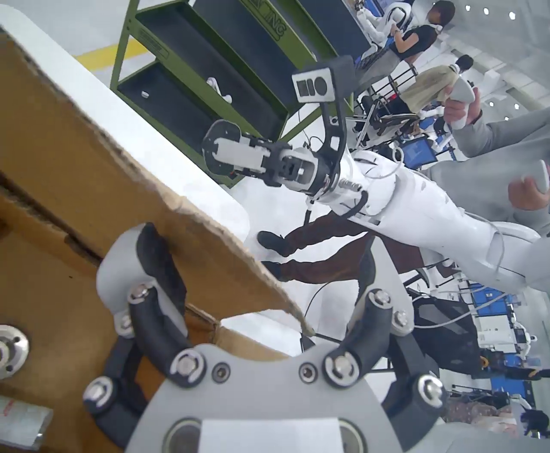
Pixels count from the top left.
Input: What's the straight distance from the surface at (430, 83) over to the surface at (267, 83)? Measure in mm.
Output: Somewhere around 3039 mm.
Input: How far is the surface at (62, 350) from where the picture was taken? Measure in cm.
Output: Approximately 21.7 cm.
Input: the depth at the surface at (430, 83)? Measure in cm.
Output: I'd say 263.7 cm.
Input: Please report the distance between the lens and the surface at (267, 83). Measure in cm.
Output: Estimated at 103.7 cm.
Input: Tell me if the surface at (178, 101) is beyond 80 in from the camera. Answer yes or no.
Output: no
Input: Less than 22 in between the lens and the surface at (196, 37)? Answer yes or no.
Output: no
